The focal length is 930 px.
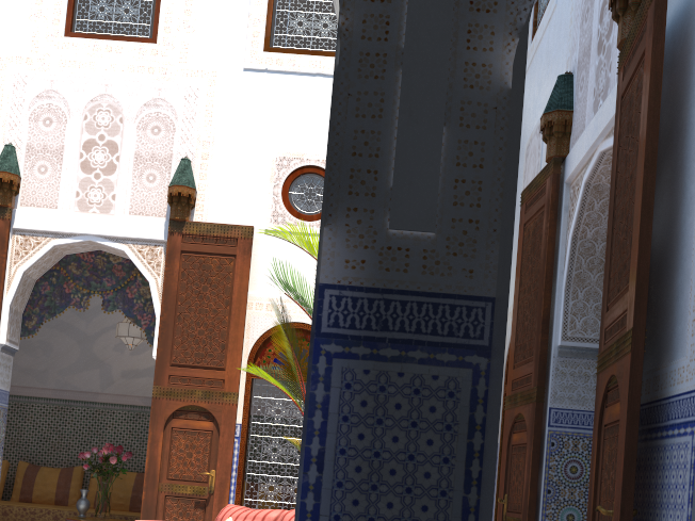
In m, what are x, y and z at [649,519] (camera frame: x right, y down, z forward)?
(0.94, 0.80, 2.83)

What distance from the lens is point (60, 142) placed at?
21.7ft

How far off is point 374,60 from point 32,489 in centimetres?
728

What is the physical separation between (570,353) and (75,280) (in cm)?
372

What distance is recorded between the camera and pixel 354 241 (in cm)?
169

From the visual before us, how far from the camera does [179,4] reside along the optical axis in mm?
6857

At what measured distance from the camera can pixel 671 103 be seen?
3237mm

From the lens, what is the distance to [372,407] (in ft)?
5.32

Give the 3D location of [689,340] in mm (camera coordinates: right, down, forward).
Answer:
(986, 232, 2722)

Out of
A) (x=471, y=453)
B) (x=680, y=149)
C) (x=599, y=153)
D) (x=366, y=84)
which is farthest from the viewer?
(x=599, y=153)

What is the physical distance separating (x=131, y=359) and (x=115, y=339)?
24 cm

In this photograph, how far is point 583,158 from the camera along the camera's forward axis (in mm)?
4372

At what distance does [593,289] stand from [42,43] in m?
4.30

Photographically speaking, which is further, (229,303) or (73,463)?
(73,463)

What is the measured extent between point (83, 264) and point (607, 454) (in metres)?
4.56

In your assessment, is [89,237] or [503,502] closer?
[503,502]

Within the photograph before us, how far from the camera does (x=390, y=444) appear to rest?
160 centimetres

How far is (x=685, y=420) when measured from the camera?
104 inches

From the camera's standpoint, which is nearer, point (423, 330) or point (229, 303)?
point (423, 330)

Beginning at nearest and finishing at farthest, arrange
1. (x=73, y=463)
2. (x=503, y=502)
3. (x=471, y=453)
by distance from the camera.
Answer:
1. (x=471, y=453)
2. (x=503, y=502)
3. (x=73, y=463)

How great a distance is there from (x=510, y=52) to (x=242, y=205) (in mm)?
4866

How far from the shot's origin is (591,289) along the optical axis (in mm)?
4546

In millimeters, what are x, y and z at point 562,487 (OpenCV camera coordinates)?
(1027, 1073, 4359)
